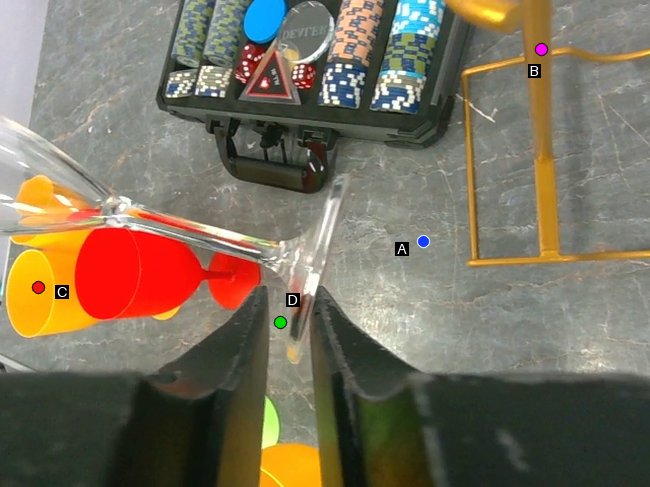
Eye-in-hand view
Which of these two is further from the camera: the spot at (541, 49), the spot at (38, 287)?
spot at (38, 287)
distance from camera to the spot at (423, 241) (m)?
0.399
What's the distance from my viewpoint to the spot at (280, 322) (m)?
0.457
